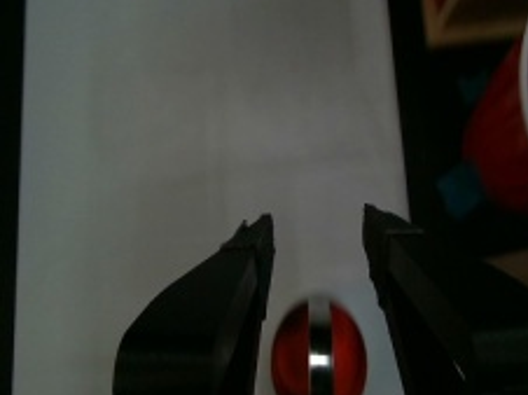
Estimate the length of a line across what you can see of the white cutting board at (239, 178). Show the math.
Actual size ≈ 25.2 cm
Opposite edges: (22, 178), (403, 178)
Size in pixels = 403 − 22 = 381 px
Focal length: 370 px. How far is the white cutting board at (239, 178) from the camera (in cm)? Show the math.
Distance = focal length × actual size / size in pixels = 370 × 25.2 / 381 = 24.5 cm
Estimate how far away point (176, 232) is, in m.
0.236
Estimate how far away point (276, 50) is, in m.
0.250
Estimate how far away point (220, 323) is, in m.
0.077
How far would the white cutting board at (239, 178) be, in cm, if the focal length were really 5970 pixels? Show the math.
Distance = focal length × actual size / size in pixels = 5970 × 25.2 / 381 = 394.9 cm
